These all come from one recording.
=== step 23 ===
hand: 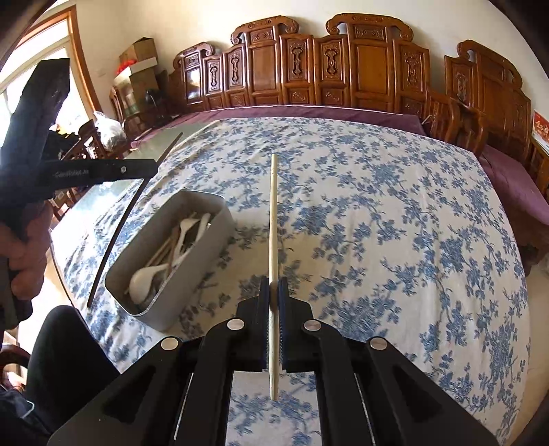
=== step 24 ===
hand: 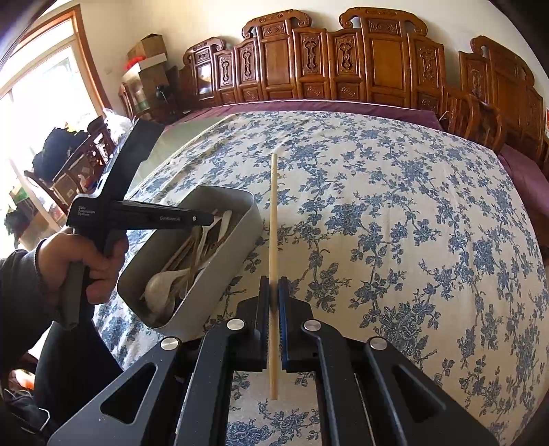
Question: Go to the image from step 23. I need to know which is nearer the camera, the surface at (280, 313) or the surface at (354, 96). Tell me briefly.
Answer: The surface at (280, 313) is closest.

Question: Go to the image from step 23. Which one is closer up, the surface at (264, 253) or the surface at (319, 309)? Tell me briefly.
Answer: That's the surface at (319, 309).

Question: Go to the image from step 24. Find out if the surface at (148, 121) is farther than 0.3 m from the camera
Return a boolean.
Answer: false

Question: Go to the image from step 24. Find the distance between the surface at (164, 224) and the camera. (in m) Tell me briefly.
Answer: It's roughly 0.175 m from the lens.

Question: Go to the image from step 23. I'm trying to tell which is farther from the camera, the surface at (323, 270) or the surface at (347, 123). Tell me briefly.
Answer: My answer is the surface at (347, 123).

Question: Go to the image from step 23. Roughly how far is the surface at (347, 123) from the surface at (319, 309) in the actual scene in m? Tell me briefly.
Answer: Around 0.577 m.

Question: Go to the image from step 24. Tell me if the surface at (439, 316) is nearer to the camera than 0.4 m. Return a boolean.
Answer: true

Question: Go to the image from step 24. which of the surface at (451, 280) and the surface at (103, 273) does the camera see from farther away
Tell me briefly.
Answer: Looks like the surface at (451, 280).

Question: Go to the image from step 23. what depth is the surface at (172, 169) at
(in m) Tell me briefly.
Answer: The surface at (172, 169) sits about 0.512 m away.

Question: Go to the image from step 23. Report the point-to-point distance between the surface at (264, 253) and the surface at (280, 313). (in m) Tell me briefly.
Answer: I get 0.199 m.

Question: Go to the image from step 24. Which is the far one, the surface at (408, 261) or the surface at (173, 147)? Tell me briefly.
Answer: I'd go with the surface at (173, 147).

